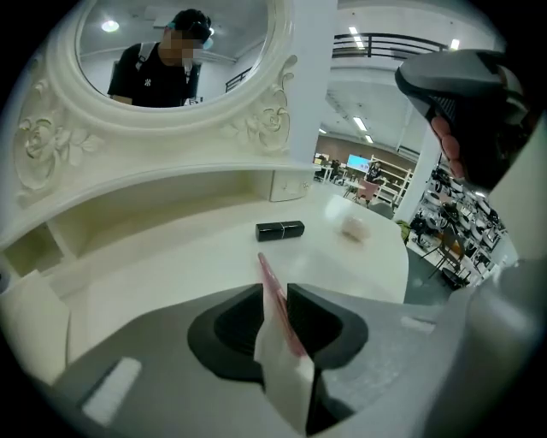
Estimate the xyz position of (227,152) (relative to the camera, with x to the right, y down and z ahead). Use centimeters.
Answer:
(-11.0, -15.8, 27.2)

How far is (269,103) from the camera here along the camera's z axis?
10.60 inches

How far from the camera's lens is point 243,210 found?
25.0cm

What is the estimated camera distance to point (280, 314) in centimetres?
10.5

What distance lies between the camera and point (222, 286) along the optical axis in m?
0.115

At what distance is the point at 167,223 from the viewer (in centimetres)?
17.5

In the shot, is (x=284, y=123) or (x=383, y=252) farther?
(x=284, y=123)

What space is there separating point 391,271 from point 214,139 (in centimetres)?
41.2

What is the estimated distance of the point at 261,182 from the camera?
0.985 feet

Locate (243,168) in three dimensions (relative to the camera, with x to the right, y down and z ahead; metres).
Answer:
(-0.052, -0.085, 0.198)

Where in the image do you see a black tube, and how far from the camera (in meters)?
[279,231], 0.180 meters

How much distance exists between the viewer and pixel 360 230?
20.7 cm

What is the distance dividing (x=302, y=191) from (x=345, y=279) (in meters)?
0.245

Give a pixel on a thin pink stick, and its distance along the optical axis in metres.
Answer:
(268,272), 0.134 metres

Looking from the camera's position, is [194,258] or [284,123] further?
[284,123]

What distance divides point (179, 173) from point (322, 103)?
0.702 meters

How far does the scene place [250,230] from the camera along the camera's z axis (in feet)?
0.653

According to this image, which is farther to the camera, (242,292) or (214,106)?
(214,106)

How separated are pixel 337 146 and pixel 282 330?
5063 mm
